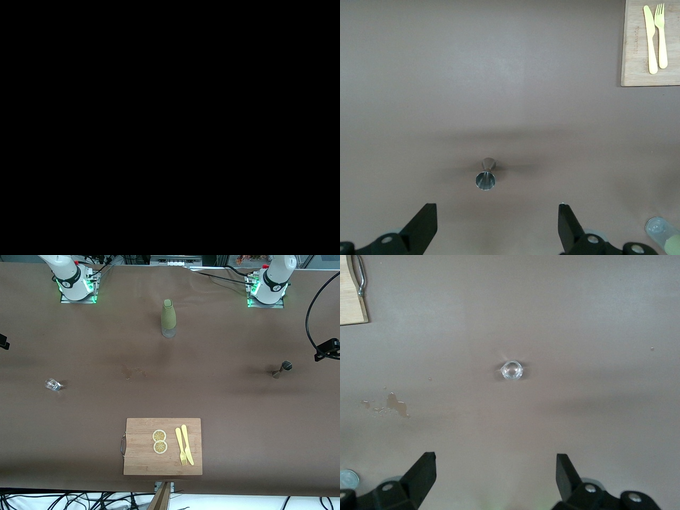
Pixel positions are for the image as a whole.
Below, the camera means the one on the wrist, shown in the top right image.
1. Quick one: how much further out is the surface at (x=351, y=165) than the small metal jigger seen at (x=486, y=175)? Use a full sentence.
The depth offset of the surface at (x=351, y=165) relative to the small metal jigger seen at (x=486, y=175) is 87 mm.
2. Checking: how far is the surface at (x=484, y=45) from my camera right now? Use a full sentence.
From where the picture was taken, the surface at (x=484, y=45) is about 537 mm away.
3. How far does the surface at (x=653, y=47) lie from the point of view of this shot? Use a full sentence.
Relative to the camera, the surface at (x=653, y=47) sits at a depth of 534 mm.
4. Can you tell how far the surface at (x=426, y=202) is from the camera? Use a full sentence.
Judging by eye, the surface at (x=426, y=202) is 612 mm from the camera.
